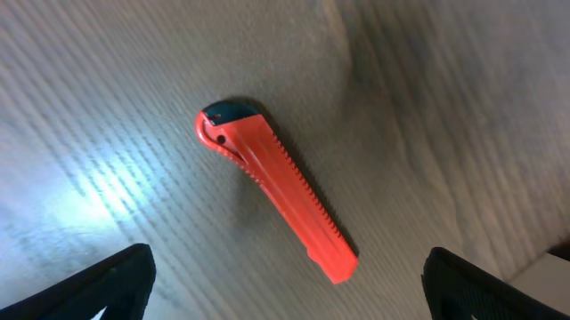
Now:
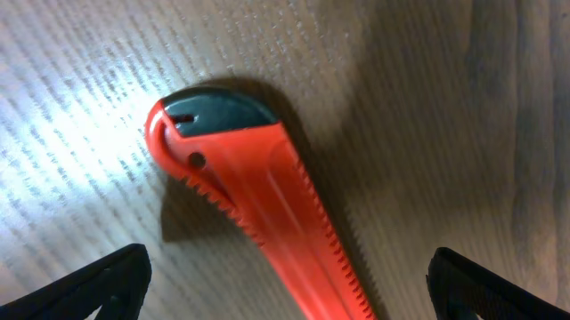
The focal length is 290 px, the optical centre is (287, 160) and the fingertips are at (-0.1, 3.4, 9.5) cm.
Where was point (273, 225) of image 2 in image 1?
[266, 171]
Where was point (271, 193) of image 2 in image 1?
[261, 151]
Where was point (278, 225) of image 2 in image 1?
[268, 171]
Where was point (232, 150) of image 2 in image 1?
[239, 130]
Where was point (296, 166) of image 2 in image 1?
[272, 136]
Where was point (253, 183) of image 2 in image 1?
[251, 147]
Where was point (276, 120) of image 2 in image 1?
[258, 113]
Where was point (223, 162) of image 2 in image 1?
[235, 137]
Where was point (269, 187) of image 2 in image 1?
[260, 148]
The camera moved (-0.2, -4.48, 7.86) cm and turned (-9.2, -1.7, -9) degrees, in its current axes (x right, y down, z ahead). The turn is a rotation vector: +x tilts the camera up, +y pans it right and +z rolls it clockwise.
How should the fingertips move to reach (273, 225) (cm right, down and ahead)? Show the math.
Same point in image 1: (266, 171)
Lens distortion: small
Corrected for the turn = (266, 171) rotated by (9.2, 1.7, 9) degrees = (277, 122)
Parallax in y = 122 - 225 = -103 px
Pixels from centre = 122 - 160 = -38 px
Depth = (focal length * move down - pixels from centre * move ahead) / parallax = (290 * (-4.48) - (-38) * 7.86) / (-103) = (-1299.2 - (-298.68)) / (-103) = -1000.52 / (-103) = 9.7 cm
Right of the camera = (x - centre x) * depth / focal length = (273 - 287) * 9.7 / 290 = -0.5 cm
Down from the camera = (y - centre y) * depth / focal length = (225 - 160) * 9.7 / 290 = 2.2 cm
Offset = (right, down, depth) - fingertips = (-0.5, 2.2, 9.7) - (-0.1, 3.4, 9.5) = (-0.4, -1.2, 0.2) cm
Between the fingers? maybe
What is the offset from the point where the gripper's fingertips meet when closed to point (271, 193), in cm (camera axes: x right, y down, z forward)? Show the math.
Same point in image 1: (261, 151)
Lens distortion: small
Corrected for the turn = (261, 151) rotated by (9.2, 1.7, 9) degrees = (275, 101)
Parallax in y = 101 - 193 = -92 px
Pixels from centre = 101 - 160 = -59 px
Depth = (focal length * move down - pixels from centre * move ahead) / parallax = (290 * (-4.48) - (-59) * 7.86) / (-92) = (-1299.2 - (-463.74)) / (-92) = -835.46 / (-92) = 9.1 cm
Right of the camera = (x - centre x) * depth / focal length = (271 - 287) * 9.1 / 290 = -0.5 cm
Down from the camera = (y - centre y) * depth / focal length = (193 - 160) * 9.1 / 290 = 1.0 cm
Offset = (right, down, depth) - fingertips = (-0.5, 1.0, 9.1) - (-0.1, 3.4, 9.5) = (-0.4, -2.4, -0.4) cm
Between the fingers? no
